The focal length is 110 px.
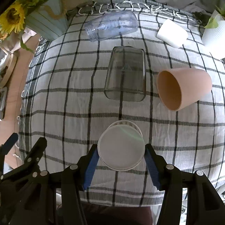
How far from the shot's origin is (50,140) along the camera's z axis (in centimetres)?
21.3

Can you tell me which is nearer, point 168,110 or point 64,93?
point 168,110

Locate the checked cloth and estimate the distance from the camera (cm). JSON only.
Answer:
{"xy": [68, 107], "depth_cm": 21.7}

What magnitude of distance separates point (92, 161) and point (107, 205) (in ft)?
0.624

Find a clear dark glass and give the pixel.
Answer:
(126, 76)

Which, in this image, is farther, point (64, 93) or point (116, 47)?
point (64, 93)

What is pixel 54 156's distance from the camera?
0.207 m

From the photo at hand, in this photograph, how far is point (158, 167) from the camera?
0.228 ft

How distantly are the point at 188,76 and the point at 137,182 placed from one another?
217 mm

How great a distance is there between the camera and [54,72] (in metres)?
0.237

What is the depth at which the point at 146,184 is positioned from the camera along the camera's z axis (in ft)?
0.571

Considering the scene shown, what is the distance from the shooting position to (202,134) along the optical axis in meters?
0.172

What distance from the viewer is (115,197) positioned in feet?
0.582

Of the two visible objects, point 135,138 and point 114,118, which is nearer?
point 135,138

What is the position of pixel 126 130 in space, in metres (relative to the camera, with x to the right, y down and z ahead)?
(0.014, 0.019, 0.107)

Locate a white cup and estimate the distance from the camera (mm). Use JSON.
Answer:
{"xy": [173, 35], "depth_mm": 172}

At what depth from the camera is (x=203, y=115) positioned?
0.178m

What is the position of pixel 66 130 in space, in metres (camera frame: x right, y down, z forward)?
(-0.098, 0.037, 0.211)

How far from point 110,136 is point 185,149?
174 mm

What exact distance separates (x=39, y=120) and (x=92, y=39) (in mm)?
246
